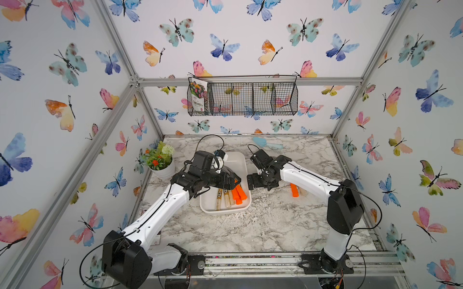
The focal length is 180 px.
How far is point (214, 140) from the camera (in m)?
1.214
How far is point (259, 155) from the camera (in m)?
0.703
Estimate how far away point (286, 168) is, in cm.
60.0
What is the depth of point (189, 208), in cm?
91.5
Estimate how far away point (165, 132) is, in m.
1.258
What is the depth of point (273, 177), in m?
0.652
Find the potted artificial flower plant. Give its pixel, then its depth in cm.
(160, 161), 91.6 cm
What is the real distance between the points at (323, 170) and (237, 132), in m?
0.598
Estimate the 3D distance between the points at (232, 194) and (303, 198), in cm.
37.5
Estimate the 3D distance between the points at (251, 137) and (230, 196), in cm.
46.0
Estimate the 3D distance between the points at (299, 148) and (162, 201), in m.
0.911
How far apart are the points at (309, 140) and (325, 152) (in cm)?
13.0
